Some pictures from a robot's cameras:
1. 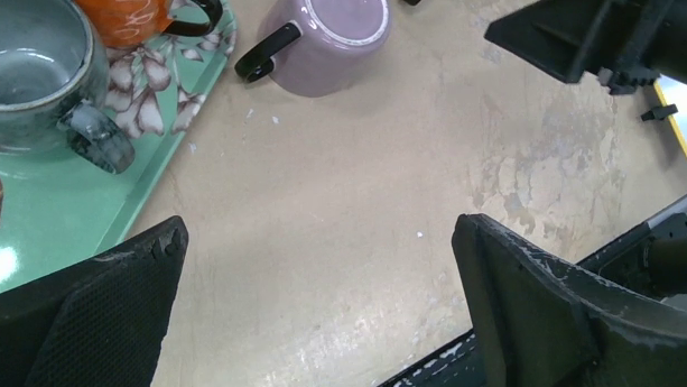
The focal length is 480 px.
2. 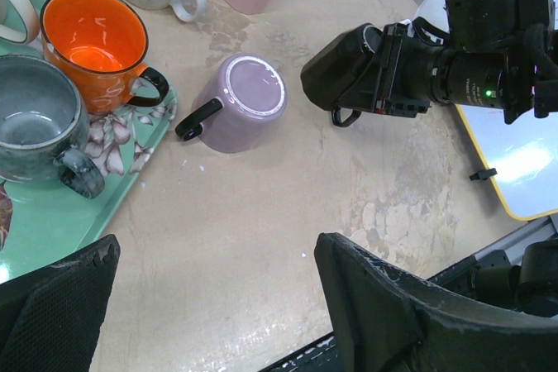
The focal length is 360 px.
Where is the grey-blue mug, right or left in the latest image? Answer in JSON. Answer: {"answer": "left"}
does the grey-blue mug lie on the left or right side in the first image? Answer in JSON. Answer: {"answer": "left"}
